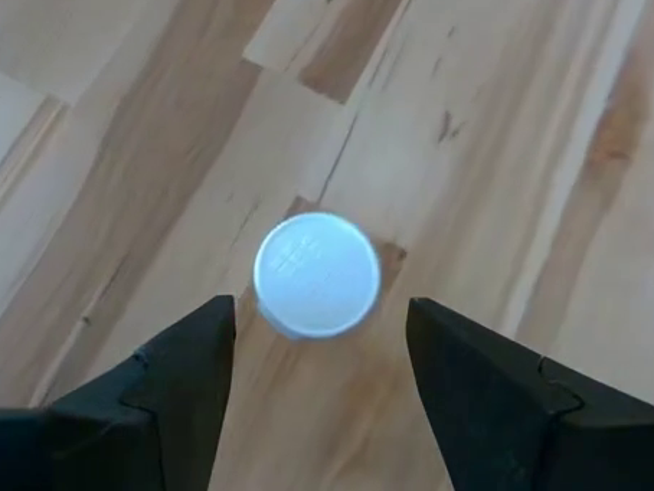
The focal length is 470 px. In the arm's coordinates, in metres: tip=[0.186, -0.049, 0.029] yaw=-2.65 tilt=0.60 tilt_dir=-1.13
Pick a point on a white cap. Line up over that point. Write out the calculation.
White cap: pixel (317, 264)
Going straight down, the gripper lands at: (329, 320)
Gap right in the picture ≈ -0.004 m
Gap up in the picture ≈ 0.010 m
Picture right, in the arm's axes = (cos(yaw), sin(yaw)) = (cos(-2.65), sin(-2.65)) = (-0.882, -0.472)
Picture up, in the arm's axes = (-sin(yaw), cos(yaw)) = (0.472, -0.882)
Move = gap right × picture right + gap up × picture up = -0.004 × (-0.882, -0.472) + 0.010 × (0.472, -0.882) = (0.008, -0.007) m
Goal = tip + move = (0.186, -0.049) + (0.008, -0.007) = (0.194, -0.056) m
Distance to move = √(0.008² + (-0.007)²) = 0.011 m
Already lined up (within 0.02 m)? 0.011 < 0.02, so yes
